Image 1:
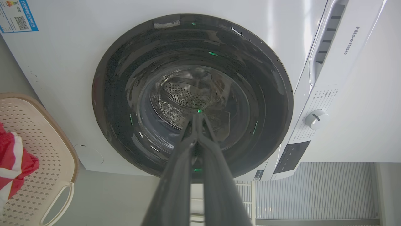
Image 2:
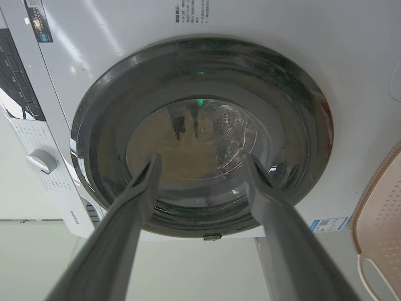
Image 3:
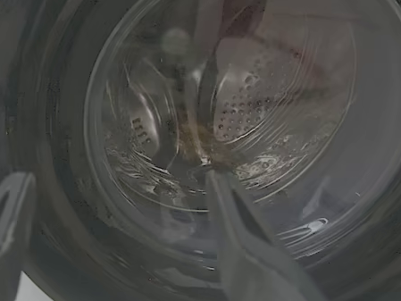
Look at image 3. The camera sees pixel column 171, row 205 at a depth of 0.481 m.
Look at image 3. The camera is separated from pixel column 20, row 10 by 0.299 m.
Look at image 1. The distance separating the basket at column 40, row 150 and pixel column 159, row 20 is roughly 0.463 m.
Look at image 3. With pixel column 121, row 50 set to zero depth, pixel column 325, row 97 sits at 0.093 m.
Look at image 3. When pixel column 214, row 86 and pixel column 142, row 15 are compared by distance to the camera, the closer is pixel column 142, row 15.
